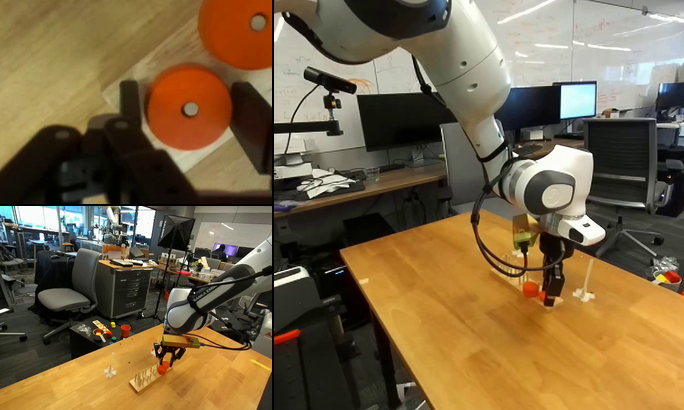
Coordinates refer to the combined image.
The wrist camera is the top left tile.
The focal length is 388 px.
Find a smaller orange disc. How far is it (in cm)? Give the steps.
Pixel: (188, 133)
Opposite edges: (181, 65), (195, 149)
Size in the image = √((195 - 181)² + (149 - 65)²) = 85 px
Physical size ≈ 3.6 cm
Distance from the camera = focal length × physical size / size in the image = 388 × 3.6 / 85 = 16.4 cm
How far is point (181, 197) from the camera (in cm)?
8.5
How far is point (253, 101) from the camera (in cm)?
14.4
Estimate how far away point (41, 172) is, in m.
0.100
